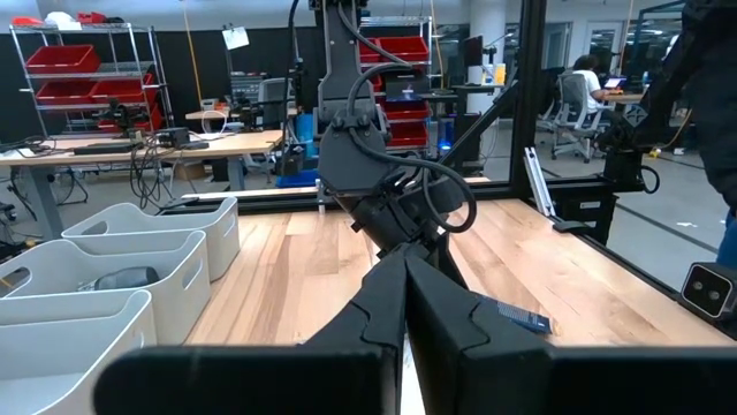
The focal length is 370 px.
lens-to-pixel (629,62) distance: 4120 mm
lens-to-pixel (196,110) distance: 4189 mm
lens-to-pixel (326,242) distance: 614 mm
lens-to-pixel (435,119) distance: 3736 mm
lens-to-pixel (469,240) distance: 597 mm
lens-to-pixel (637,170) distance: 779 mm
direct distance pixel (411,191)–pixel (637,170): 664 mm
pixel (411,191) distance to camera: 373 mm
